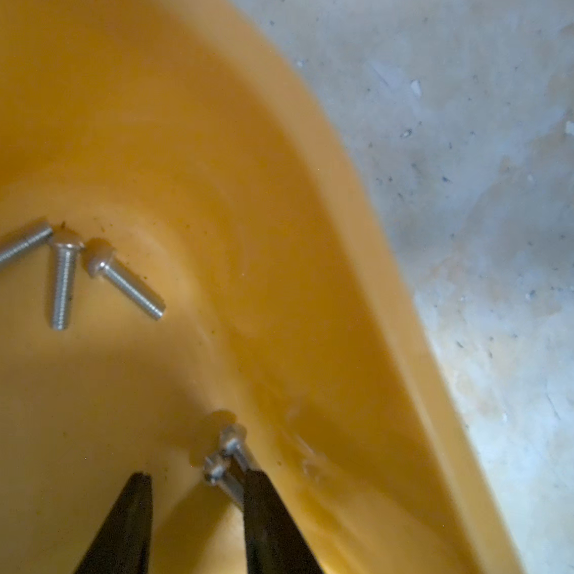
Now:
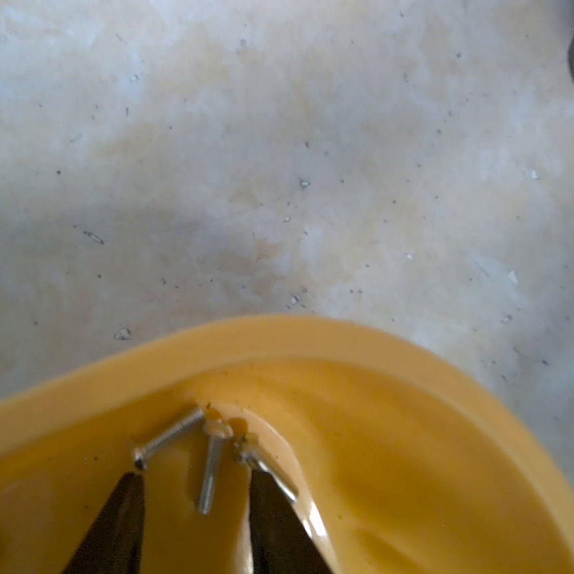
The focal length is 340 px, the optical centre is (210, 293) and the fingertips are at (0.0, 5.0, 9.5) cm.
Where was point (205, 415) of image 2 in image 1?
[53, 233]
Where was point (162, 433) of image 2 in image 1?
[4, 251]
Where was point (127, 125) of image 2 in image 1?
out of view
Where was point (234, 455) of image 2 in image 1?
[88, 270]
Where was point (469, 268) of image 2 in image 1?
[367, 77]
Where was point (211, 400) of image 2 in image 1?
[67, 219]
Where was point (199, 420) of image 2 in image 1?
[44, 237]
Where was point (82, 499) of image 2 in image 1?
out of view
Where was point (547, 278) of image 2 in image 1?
[454, 89]
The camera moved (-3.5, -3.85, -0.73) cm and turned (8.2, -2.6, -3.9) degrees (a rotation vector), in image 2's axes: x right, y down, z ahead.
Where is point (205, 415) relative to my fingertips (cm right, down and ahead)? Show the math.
Same point in image 1: (53, 233)
Lens distortion: small
Corrected for the turn = (53, 233) rotated by (-8.2, 2.6, 3.9) degrees = (76, 273)
Shift in y = 273 - 415 = -142 px
Pixels from centre = 273 - 293 = -20 px
Depth = (focal length * move down - pixels from centre * move ahead) / shift = (340 * (-3.85) - (-20) * (-0.73)) / (-142) = (-1309 - 14.6) / (-142) = -1323.6 / (-142) = 9.3 cm
Right of the camera: about -0.1 cm
Down from the camera: about 3.1 cm
From the fingertips = (right, down, depth) - fingertips = (-0.1, 3.1, 9.3) - (0.0, 5.0, 9.5) = (-0.1, -1.9, -0.2) cm
Would closing now pinch that exact spot? no
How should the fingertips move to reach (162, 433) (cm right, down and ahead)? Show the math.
Same point in image 1: (4, 251)
Lens distortion: small, but non-square pixels can throw off triangulation
Depth: about 9.8 cm
Right of the camera: about -1.4 cm
Down from the camera: about 3.8 cm
From the fingertips = (right, down, depth) - fingertips = (-1.4, 3.8, 9.8) - (0.0, 5.0, 9.5) = (-1.4, -1.2, 0.3) cm
Would closing now pinch that exact spot? maybe
